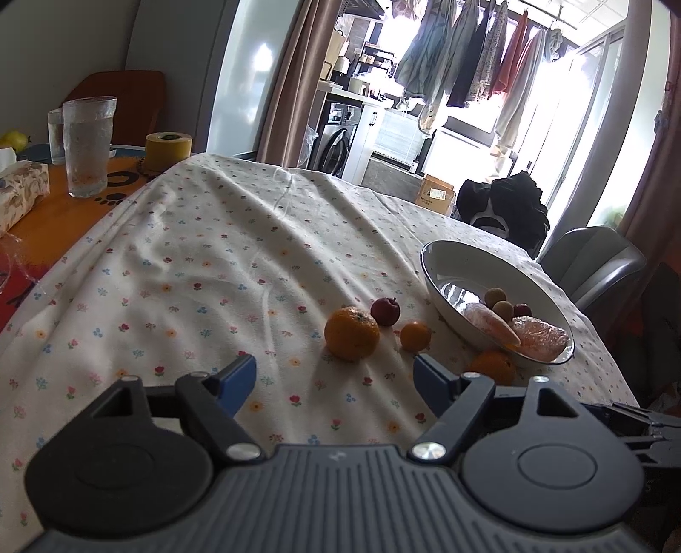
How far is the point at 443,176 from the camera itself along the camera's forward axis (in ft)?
8.662

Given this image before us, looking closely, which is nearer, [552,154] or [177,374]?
[177,374]

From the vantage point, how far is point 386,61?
7.488ft

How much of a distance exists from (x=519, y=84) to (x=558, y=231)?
1.142 meters

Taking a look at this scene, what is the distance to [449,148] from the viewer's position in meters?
2.526

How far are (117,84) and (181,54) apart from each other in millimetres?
256

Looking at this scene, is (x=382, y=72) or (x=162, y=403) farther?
(x=382, y=72)

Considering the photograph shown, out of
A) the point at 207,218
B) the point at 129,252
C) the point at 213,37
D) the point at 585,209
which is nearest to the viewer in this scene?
the point at 129,252

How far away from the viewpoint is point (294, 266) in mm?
300

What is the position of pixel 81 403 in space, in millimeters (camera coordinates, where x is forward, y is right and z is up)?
(127, -145, -69)

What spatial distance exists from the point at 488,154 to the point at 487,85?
1.670ft

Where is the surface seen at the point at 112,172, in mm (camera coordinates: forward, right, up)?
(375, -343, 170)

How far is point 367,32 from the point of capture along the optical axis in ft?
7.238

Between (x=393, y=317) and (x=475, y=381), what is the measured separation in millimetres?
170

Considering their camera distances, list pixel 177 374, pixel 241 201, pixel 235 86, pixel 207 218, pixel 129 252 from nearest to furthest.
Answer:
pixel 177 374
pixel 129 252
pixel 207 218
pixel 241 201
pixel 235 86

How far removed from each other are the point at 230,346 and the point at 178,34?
1.099 metres

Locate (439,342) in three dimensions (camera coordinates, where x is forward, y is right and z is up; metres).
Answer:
(0.271, 0.094, -0.053)

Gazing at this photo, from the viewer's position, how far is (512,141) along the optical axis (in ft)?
5.591

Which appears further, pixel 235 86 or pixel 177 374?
pixel 235 86

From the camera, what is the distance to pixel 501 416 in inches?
3.22

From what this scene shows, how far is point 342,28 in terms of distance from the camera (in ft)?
6.945

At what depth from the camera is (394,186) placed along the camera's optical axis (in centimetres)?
276.8

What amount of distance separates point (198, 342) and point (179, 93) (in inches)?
38.95
